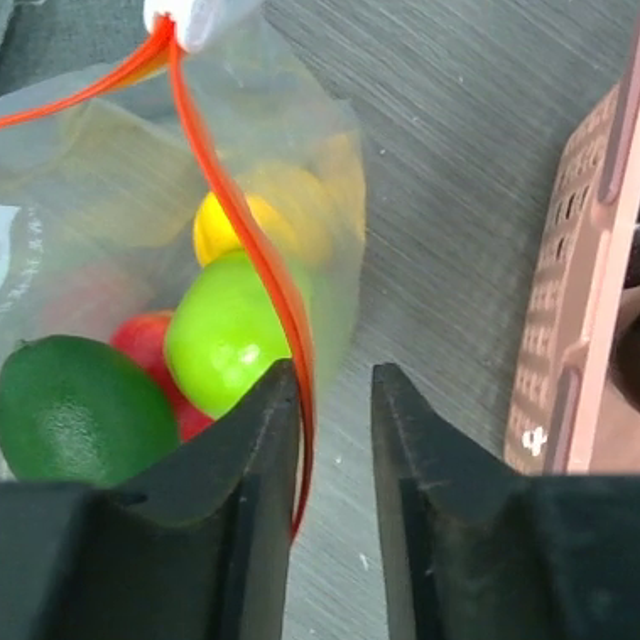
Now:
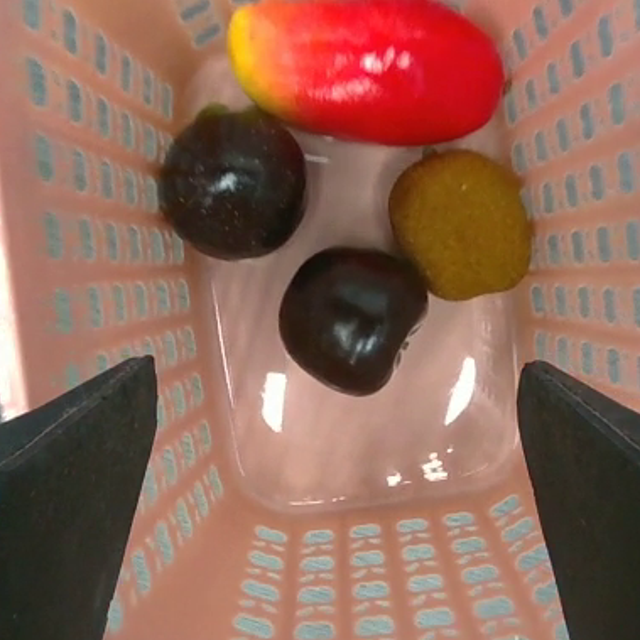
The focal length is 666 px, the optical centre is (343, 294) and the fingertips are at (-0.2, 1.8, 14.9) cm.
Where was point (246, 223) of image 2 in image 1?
[638, 261]
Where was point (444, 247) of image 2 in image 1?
out of view
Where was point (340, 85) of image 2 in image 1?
out of view
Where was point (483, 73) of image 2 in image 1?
out of view
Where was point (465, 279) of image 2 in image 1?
out of view
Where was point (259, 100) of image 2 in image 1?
out of view
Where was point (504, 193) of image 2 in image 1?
out of view
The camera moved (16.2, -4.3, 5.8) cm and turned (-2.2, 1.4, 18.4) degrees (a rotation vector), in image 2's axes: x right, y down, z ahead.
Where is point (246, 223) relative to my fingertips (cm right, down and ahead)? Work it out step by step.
Match in image 1: (638, 261)
Lens distortion: small
Corrected for the turn = (638, 261) rotated by (2.2, -1.4, -18.4) degrees = (591, 148)
Parallax in x = 591 - 246 = 345 px
Pixels from centre = 591 - 343 = 248 px
Depth = (focal length * move right - pixels from centre * move ahead) / parallax = (666 * 16.2 - 248 * 5.8) / 345 = (10789.2 - 1438.4) / 345 = 9350.8 / 345 = 27.1 cm
Right of the camera = (x - centre x) * depth / focal length = (246 - 343) * 27.1 / 666 = -3.9 cm
Down from the camera = (y - centre y) * depth / focal length = (223 - 294) * 27.1 / 666 = -2.9 cm
From the fingertips = (right, down, depth) - fingertips = (-3.9, -2.9, 27.1) - (-0.2, 1.8, 14.9) = (-3.7, -4.7, 12.2) cm
Would closing now pinch that exact spot? no
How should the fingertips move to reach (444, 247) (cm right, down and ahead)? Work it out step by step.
Match in image 1: out of view, so can't triangulate
Depth by eye ~ 28.6 cm
Right of the camera = (x - centre x) * depth / focal length = (444 - 343) * 28.6 / 666 = 4.3 cm
Down from the camera = (y - centre y) * depth / focal length = (247 - 294) * 28.6 / 666 = -2.0 cm
From the fingertips = (right, down, depth) - fingertips = (4.3, -2.0, 28.6) - (-0.2, 1.8, 14.9) = (4.5, -3.8, 13.7) cm
Would closing now pinch that exact spot? no
